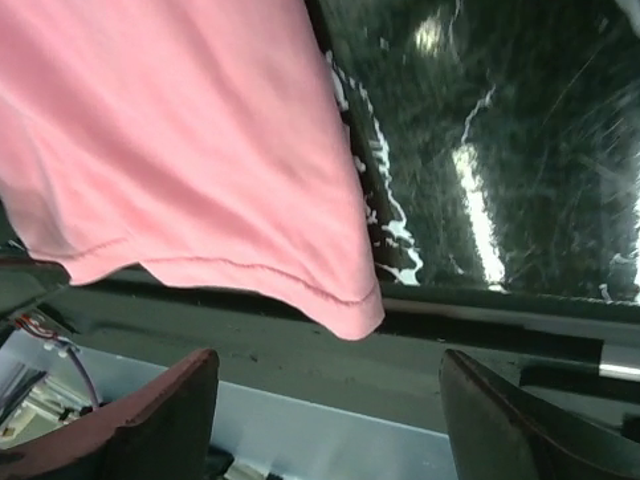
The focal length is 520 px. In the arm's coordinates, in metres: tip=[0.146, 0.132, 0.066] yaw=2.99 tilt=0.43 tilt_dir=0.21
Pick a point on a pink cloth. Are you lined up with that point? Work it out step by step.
Pink cloth: pixel (147, 118)
Where the gripper would land: (397, 208)
Gap right in the image ≈ -0.086 m
Gap up in the image ≈ 0.020 m
Image right, in the arm's axes = (cos(yaw), sin(yaw)) = (cos(2.99), sin(2.99)) = (-0.989, 0.151)
Image up, in the arm's axes = (-sin(yaw), cos(yaw)) = (-0.151, -0.989)
Move = gap right * image right + gap up * image up = -0.086 * (-0.989, 0.151) + 0.020 * (-0.151, -0.989) = (0.082, -0.033) m
Goal = tip + move = (0.146, 0.132) + (0.082, -0.033) = (0.228, 0.099) m
Length of the move = sqrt(0.082^2 + (-0.033)^2) = 0.088 m
Lined up (within 0.02 m)? 0.088 >= 0.02, so no
